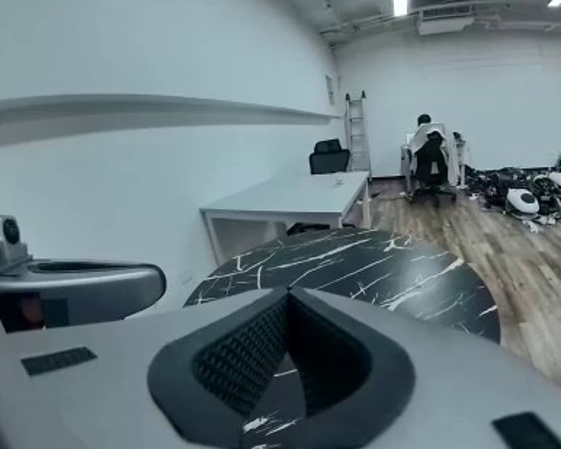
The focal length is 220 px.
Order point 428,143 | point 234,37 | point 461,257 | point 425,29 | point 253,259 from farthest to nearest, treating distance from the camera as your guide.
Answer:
1. point 425,29
2. point 428,143
3. point 461,257
4. point 234,37
5. point 253,259

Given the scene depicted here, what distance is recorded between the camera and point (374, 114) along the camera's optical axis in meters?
3.664

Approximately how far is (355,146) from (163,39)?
387.0 centimetres

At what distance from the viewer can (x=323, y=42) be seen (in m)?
3.071

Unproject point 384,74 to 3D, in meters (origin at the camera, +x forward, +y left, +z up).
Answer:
(3.268, -1.995, 2.777)

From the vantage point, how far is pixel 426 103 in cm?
310.1

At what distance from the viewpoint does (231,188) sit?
5.714 feet

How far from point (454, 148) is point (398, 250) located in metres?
2.382

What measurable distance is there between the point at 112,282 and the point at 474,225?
274.7 cm

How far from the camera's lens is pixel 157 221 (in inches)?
48.60

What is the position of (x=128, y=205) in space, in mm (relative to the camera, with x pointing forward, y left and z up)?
(1067, 821, 72)

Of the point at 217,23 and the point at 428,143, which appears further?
the point at 428,143

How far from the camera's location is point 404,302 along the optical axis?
0.468m

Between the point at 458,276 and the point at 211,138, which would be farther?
the point at 211,138

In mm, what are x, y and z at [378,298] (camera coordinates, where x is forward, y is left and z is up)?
(505, -232, -185)

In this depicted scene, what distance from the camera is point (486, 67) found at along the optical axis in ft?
7.443

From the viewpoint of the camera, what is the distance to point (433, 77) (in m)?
2.844

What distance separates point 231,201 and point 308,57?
258.9 centimetres

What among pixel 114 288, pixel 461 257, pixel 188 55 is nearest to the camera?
pixel 114 288

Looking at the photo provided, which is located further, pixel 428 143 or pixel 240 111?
pixel 428 143

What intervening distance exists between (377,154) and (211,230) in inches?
144.69

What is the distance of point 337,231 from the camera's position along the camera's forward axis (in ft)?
2.913

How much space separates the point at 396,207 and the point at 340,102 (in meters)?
2.424
